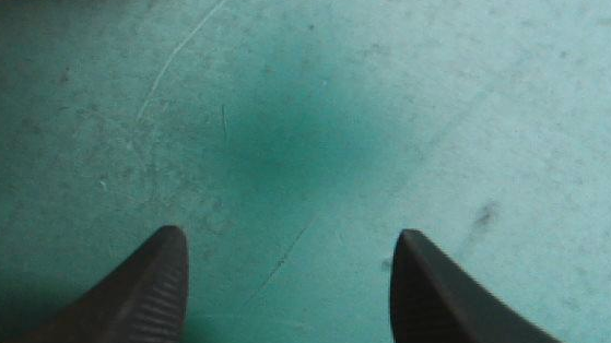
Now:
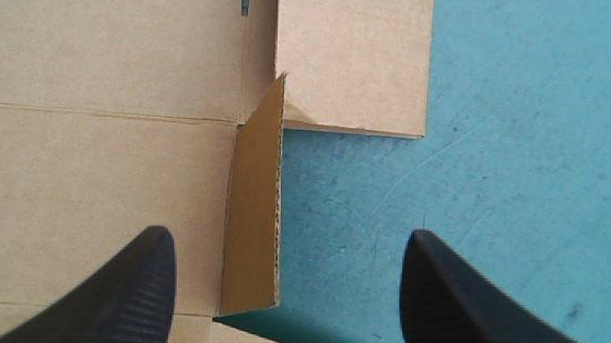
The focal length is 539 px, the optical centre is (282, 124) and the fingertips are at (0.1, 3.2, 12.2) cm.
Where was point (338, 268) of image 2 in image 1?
[102, 209]
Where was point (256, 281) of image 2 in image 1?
out of view
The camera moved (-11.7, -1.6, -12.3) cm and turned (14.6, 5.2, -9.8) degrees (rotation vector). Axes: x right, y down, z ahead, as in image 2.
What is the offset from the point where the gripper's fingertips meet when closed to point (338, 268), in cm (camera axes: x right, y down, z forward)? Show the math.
Match in image 1: (102, 209)
Lens distortion: small
With the camera's turn undone = (102, 209) rotated by (-14.6, -5.2, 9.8) degrees = (5, 323)
Disparity in x = 5 - 338 = -333 px
Pixels from centre = 5 - 282 = -277 px
Depth = (focal length × move right - pixels from centre × move ahead) / disparity = (539 × (-11.7) - (-277) × (-12.3)) / (-333) = (-6306.3 - 3407.1) / (-333) = -9713.4 / (-333) = 29.2 cm
Right of the camera = (x - centre x) × depth / focal length = (338 - 282) × 29.2 / 539 = 3.0 cm
Down from the camera = (y - centre y) × depth / focal length = (268 - 124) × 29.2 / 539 = 7.8 cm
From the fingertips = (right, down, depth) - fingertips = (3.0, 7.8, 29.2) - (0.1, 3.2, 12.2) = (2.9, 4.6, 17.0) cm
Would the fingertips close on that exact spot? no
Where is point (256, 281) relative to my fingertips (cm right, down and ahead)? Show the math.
Match in image 1: out of view, so can't triangulate
Depth ≈ 21.2 cm
Right of the camera = (x - centre x) × depth / focal length = (256 - 282) × 21.2 / 539 = -1.0 cm
Down from the camera = (y - centre y) × depth / focal length = (281 - 124) × 21.2 / 539 = 6.2 cm
From the fingertips = (right, down, depth) - fingertips = (-1.0, 6.2, 21.2) - (0.1, 3.2, 12.2) = (-1.1, 3.0, 9.0) cm
Would the fingertips close on that exact spot? no
